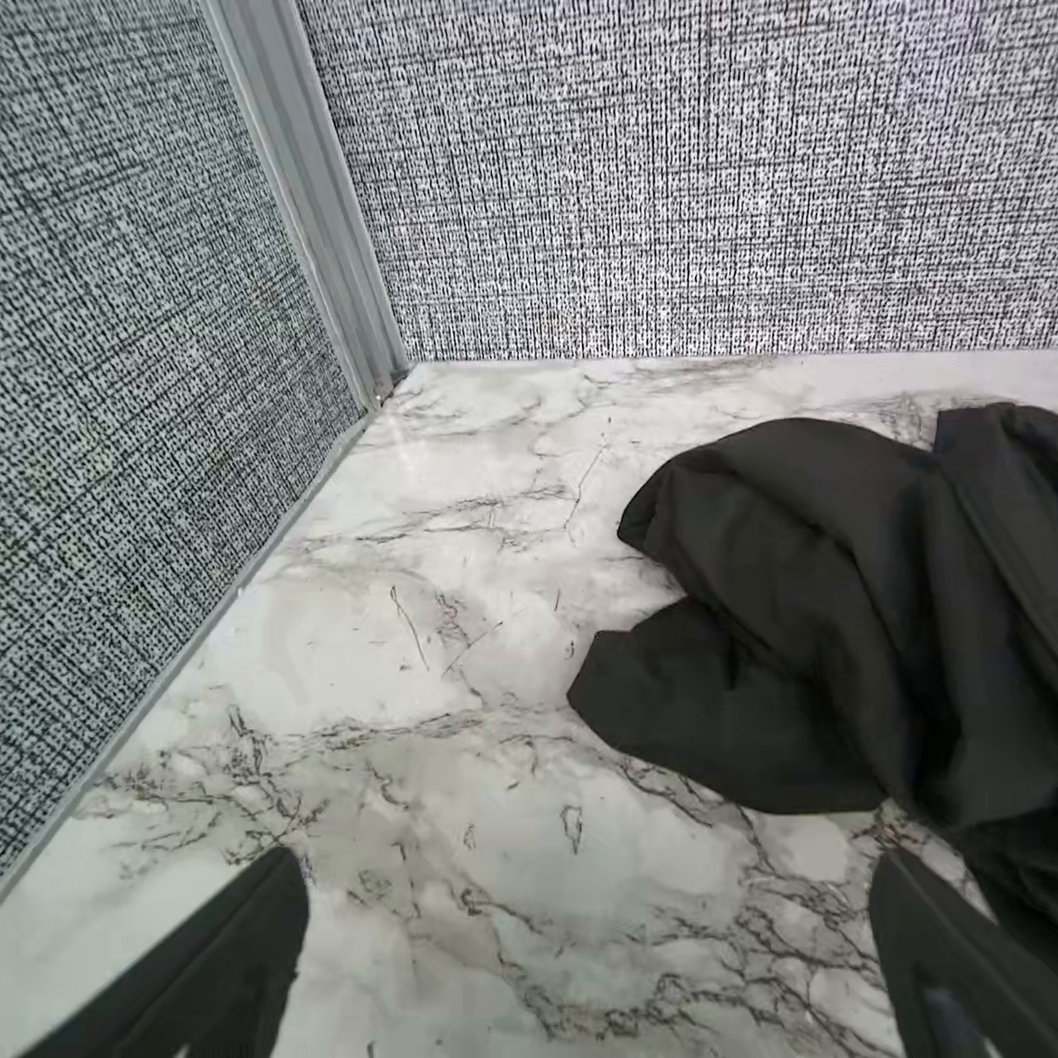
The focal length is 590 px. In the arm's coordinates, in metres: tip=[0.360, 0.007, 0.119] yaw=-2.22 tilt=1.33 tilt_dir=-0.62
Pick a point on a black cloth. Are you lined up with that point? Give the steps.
Black cloth: at (952, 633)
Spot straight below the gripper: (624, 1056)
Gap right in the image ≈ 0.099 m
Gap up in the image ≈ 0.068 m
Image right, in the arm's axes = (cos(yaw), sin(yaw)) = (cos(-2.22), sin(-2.22)) = (-0.605, -0.797)
Image up, in the arm's axes = (-sin(yaw), cos(yaw)) = (0.797, -0.605)
Move = gap right · image right + gap up · image up = 0.099 · (-0.605, -0.797) + 0.068 · (0.797, -0.605) = (-0.006, -0.120) m
Target = tip + move = (0.360, 0.007) + (-0.006, -0.120) = (0.354, -0.113) m
Length of the move = √((-0.006)² + (-0.120)²) = 0.120 m
Lined up (within 0.02 m)? 0.120 ≥ 0.02, so no
